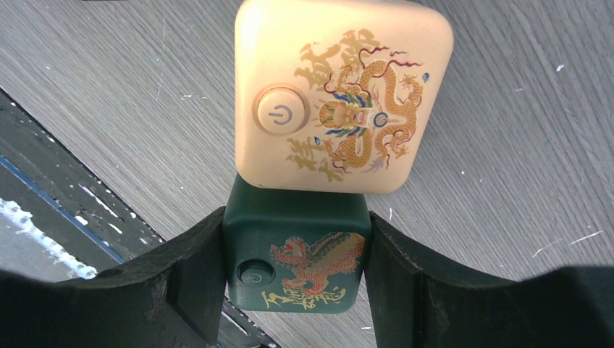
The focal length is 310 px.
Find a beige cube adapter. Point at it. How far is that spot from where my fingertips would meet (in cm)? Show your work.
Where the fingertips would meet: pixel (296, 216), depth ≈ 14.9 cm
Beige cube adapter: pixel (342, 59), depth ≈ 8.7 cm
Ahead = object depth − fingertip depth = 8.7 − 14.9 = -6.2 cm
Right of the fingertips ≈ 1.4 cm
Down from the fingertips ≈ -5.1 cm
Straight-line distance = √(ahead² + right² + down²) = √((-6.2)² + 1.4² + (-5.1)²) = 8.1 cm
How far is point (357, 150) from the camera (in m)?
0.10
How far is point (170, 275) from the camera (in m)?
0.08
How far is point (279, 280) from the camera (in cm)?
12.5
